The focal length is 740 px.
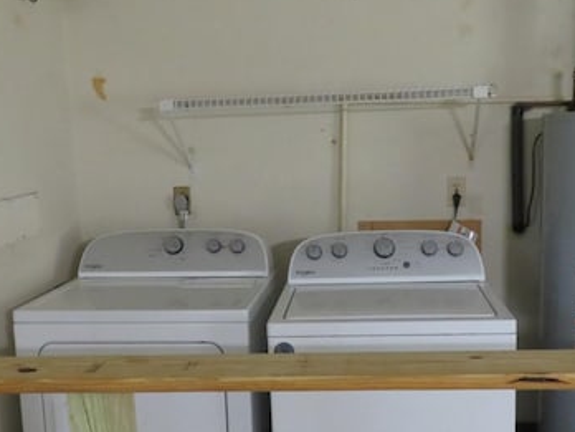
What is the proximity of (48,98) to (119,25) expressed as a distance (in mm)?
392

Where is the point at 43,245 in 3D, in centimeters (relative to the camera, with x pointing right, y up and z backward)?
(-81, -10, -245)

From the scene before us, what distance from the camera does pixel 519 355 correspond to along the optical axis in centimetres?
109

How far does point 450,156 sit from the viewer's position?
2663mm

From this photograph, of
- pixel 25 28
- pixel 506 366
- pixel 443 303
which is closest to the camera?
pixel 506 366

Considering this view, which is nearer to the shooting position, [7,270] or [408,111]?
[7,270]

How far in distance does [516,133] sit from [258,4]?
3.36ft

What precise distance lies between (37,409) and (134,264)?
59 centimetres

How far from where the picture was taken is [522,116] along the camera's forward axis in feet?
8.58

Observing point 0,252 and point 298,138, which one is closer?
point 0,252

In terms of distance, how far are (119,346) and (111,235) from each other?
63 centimetres

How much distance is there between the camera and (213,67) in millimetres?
2711

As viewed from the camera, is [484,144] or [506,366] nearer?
[506,366]

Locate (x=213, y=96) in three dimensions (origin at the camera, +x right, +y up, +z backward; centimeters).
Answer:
(-27, 43, -271)

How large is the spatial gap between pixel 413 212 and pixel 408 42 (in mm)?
605

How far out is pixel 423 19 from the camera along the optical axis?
2.62m

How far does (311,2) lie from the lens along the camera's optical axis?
266cm

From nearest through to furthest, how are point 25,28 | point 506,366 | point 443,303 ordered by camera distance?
point 506,366 → point 443,303 → point 25,28

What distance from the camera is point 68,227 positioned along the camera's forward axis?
2.67m

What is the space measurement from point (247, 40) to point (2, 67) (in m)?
0.86

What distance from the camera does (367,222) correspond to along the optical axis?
271cm

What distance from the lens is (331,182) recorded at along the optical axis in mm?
2715

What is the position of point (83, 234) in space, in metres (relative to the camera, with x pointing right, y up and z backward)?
(-0.77, -0.07, -2.79)
